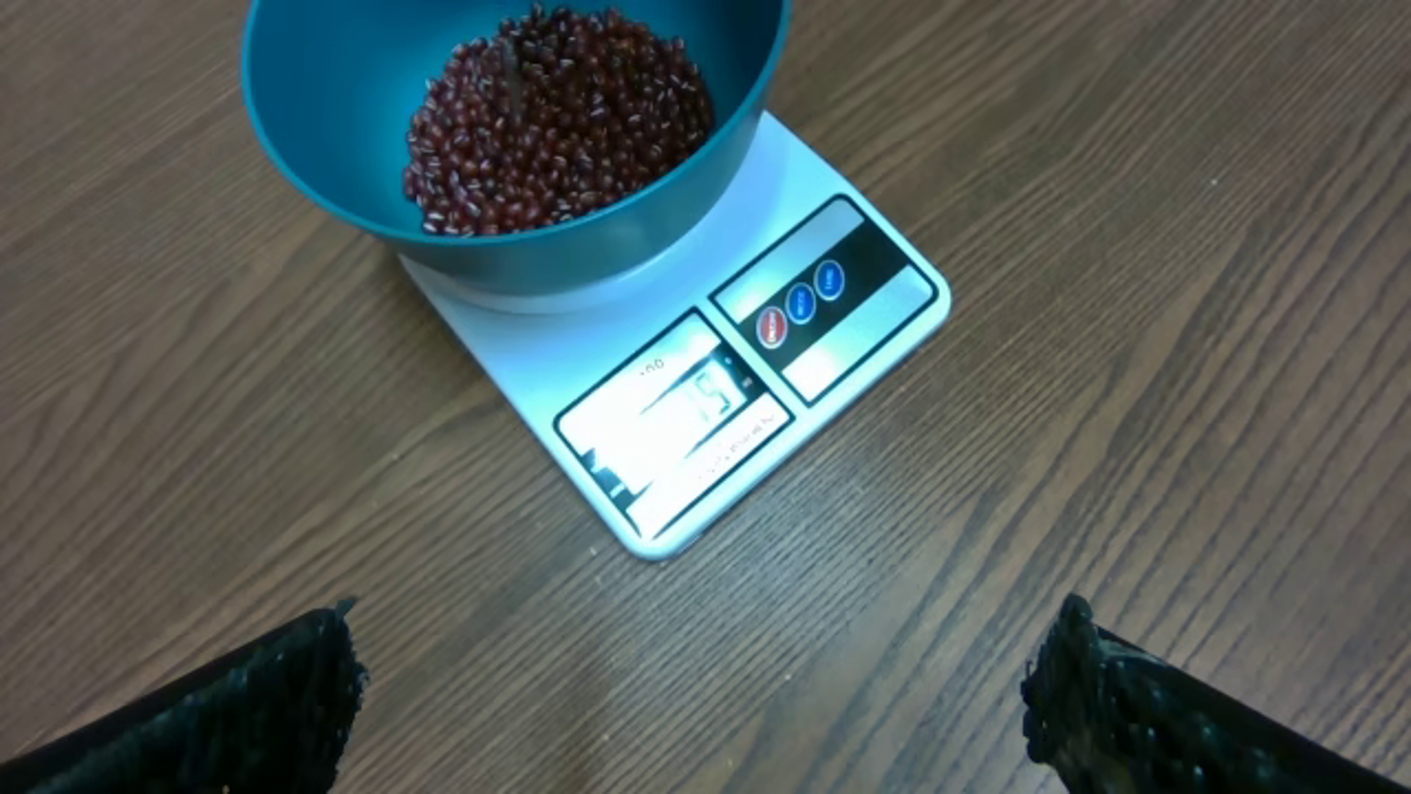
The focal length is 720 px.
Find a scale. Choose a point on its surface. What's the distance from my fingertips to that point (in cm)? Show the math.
Where the fingertips would meet: pixel (701, 652), depth ≈ 9.5 cm
Scale: pixel (673, 373), depth ≈ 25.7 cm
Ahead = object depth - fingertip depth = 25.7 - 9.5 = 16.2 cm
Right of the fingertips ≈ -1.1 cm
Down from the fingertips ≈ -4.3 cm
Straight-line distance = sqrt(ahead^2 + right^2 + down^2) = sqrt(16.2^2 + (-1.1)^2 + (-4.3)^2) = 16.8 cm
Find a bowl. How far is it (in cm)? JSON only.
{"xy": [340, 62], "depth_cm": 24.9}
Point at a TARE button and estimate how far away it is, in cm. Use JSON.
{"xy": [830, 279], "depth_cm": 26.6}
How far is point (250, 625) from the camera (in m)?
0.26
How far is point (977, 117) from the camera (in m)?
0.31
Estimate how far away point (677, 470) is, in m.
0.25
